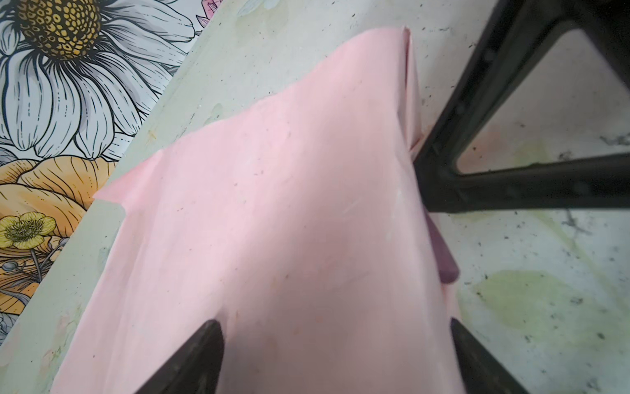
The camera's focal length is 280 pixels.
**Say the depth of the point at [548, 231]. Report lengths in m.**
0.117m from the camera.

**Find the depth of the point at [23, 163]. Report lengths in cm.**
Estimated at 40.0cm.

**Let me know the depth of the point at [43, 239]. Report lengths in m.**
That's 0.456m.

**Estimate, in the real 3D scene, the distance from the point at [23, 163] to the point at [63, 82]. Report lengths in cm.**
My estimate is 11.7cm.

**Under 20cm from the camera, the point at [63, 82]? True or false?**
False

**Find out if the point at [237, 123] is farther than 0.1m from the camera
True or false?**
True

